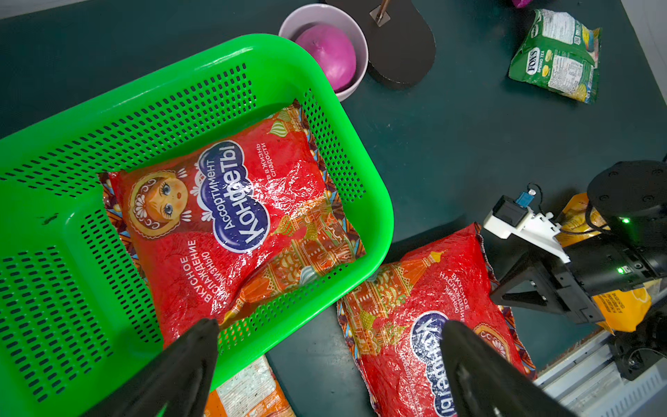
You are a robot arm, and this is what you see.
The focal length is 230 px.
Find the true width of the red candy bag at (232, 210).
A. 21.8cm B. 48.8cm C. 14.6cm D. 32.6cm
A

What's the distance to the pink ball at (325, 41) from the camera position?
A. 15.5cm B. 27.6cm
B

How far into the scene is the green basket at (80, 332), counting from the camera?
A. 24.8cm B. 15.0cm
A

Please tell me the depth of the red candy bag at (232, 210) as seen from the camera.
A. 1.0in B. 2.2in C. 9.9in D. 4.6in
C

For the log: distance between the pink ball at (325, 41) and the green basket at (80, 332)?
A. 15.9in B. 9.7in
A

